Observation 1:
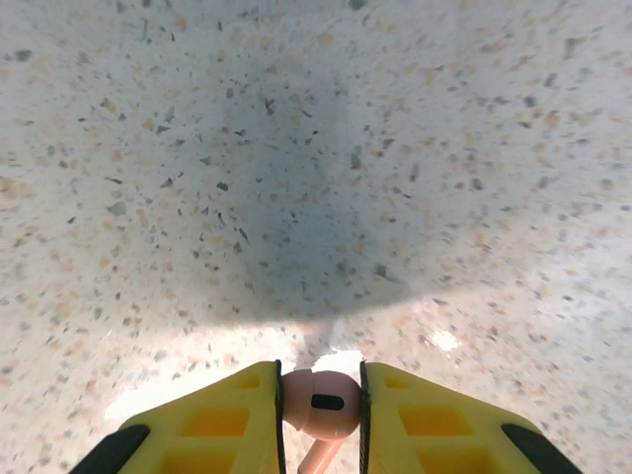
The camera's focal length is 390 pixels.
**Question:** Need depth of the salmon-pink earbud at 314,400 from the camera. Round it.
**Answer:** ~8 cm.

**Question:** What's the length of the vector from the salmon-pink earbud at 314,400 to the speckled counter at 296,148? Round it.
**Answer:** ~6 cm.

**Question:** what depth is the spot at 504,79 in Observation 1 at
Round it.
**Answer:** ~10 cm.

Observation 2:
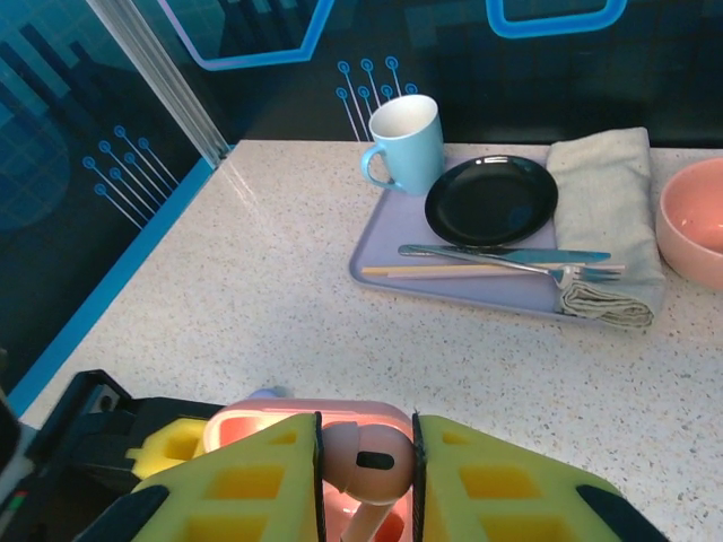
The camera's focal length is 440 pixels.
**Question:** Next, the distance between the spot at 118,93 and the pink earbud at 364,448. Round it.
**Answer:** ~80 cm.

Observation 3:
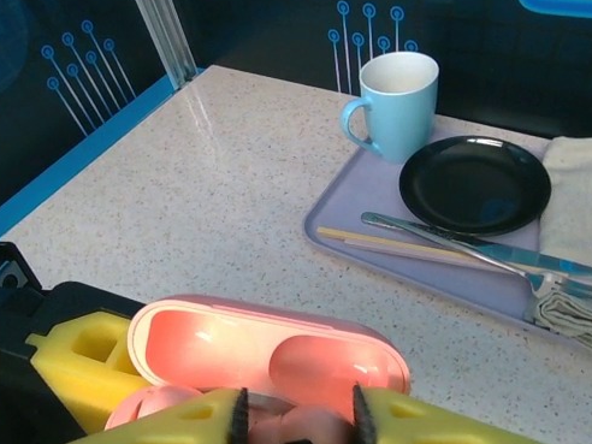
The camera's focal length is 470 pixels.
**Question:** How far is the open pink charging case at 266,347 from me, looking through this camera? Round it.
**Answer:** ~10 cm.

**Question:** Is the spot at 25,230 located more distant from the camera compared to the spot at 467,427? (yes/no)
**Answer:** Yes.

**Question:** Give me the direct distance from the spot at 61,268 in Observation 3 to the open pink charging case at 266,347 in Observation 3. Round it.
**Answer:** ~53 cm.

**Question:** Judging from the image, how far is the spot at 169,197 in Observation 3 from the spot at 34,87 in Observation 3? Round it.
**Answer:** ~27 cm.

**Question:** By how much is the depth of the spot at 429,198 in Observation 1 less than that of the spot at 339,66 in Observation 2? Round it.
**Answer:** 51 cm.

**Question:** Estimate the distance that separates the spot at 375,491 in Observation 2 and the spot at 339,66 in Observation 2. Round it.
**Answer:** ~62 cm.

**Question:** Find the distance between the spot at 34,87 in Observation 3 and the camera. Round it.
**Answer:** ~67 cm.

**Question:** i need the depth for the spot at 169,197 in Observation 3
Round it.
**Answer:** ~60 cm.

